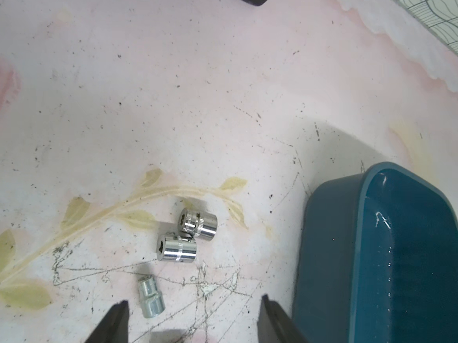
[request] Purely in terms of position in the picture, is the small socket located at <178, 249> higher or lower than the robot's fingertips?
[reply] higher
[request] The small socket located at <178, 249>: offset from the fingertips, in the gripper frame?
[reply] 0.5 in to the left, 1.8 in down and 3.2 in forward
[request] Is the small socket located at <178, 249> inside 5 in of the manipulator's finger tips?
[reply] yes
